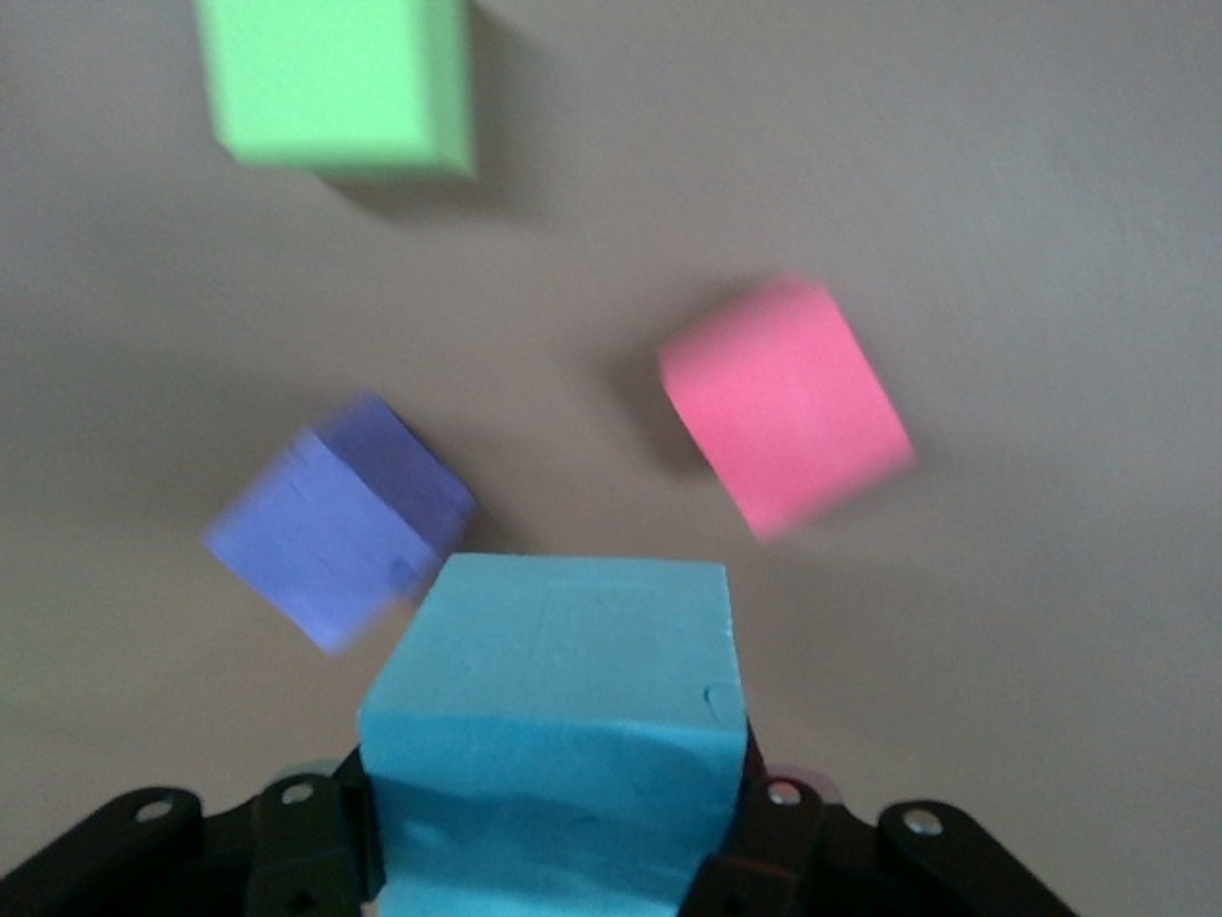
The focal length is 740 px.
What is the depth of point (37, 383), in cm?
30.3
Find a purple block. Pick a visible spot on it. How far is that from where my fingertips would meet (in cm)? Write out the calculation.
Where the fingertips would meet: pixel (570, 746), depth: about 16.4 cm
Purple block: pixel (346, 545), depth: about 25.8 cm
Ahead = object depth - fingertip depth = 25.8 - 16.4 = 9.4 cm
Right of the fingertips: about -8.4 cm
Down from the fingertips: about -3.5 cm
Straight-line distance = sqrt(ahead^2 + right^2 + down^2) = sqrt(9.4^2 + (-8.4)^2 + (-3.5)^2) = 13.1 cm
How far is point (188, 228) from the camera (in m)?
0.281
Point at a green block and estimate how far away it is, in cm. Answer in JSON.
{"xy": [340, 81], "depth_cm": 21.0}
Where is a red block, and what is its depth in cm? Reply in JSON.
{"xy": [787, 402], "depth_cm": 23.2}
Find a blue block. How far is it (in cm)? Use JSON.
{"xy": [556, 709], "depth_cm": 12.3}
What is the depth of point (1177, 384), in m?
0.292
